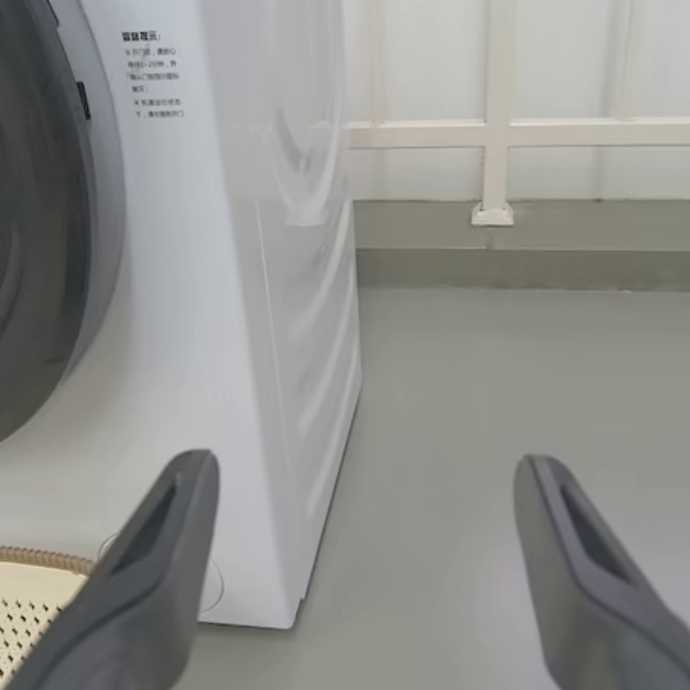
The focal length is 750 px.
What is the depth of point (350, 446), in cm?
89.3
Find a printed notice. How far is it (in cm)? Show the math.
Location: (150, 57)
Edge pixels: (147, 29), (159, 117)
Size in pixels = sqrt((159 - 147)^2 + (117 - 29)^2) = 89 px
True size: about 4.5 cm
Distance from the camera = focal length * true size / size in pixels = 750 * 4.5 / 89 = 37.9 cm
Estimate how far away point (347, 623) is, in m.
0.658
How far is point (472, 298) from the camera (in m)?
1.247
